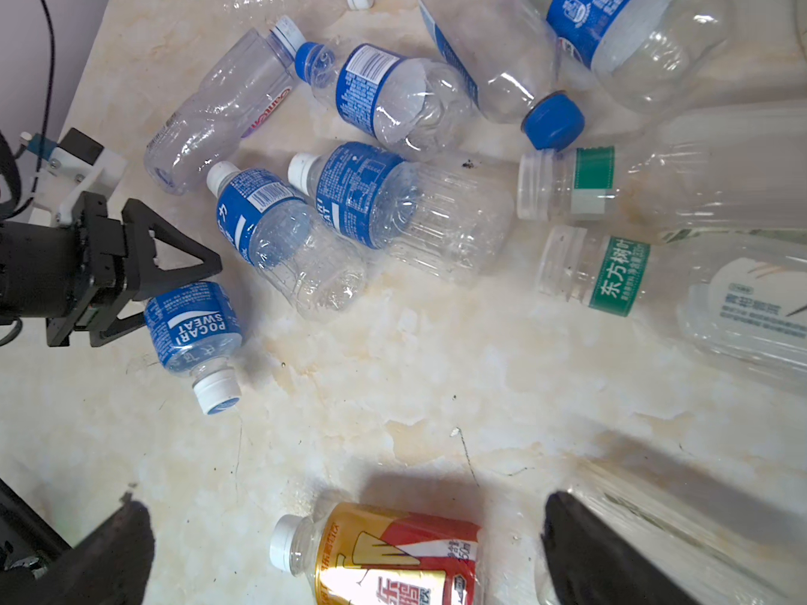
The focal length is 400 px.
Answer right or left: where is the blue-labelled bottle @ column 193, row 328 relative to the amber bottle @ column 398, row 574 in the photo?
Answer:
Left.
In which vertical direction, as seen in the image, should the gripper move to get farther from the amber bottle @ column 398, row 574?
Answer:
Up.
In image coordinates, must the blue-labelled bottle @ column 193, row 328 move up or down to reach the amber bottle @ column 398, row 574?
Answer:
Down.
